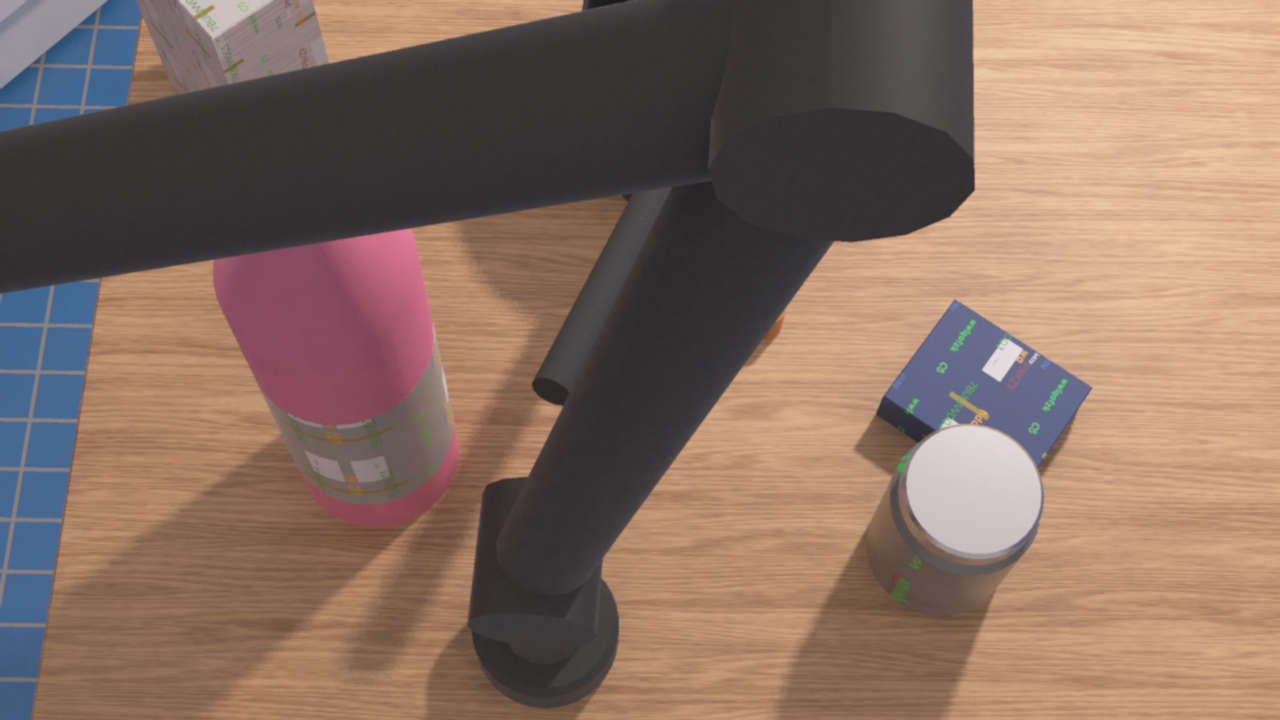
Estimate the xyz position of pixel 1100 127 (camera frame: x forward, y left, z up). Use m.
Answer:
(1.029, -0.284, 0.144)

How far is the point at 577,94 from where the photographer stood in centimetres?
37.9

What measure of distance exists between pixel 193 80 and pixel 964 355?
46.7 centimetres

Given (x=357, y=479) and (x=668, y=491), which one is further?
(x=668, y=491)

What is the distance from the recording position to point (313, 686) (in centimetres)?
88.0

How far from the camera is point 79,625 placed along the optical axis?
89.0 cm

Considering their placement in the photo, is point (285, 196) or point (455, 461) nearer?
point (285, 196)

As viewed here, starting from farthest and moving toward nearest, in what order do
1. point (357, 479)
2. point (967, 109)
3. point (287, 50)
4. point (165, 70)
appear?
1. point (165, 70)
2. point (287, 50)
3. point (357, 479)
4. point (967, 109)

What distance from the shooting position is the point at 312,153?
40.6cm

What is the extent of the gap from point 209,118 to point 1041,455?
602mm

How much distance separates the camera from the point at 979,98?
40.76 inches

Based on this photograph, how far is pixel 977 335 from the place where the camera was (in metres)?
0.94

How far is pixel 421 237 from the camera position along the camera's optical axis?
987 mm

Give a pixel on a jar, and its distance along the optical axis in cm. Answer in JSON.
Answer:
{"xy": [955, 519], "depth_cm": 81.5}

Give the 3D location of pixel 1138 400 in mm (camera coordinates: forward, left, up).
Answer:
(957, -286, -23)

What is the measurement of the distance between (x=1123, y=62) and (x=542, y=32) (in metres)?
0.74

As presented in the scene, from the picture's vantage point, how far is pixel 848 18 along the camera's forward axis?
348 mm

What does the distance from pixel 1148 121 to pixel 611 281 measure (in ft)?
1.28
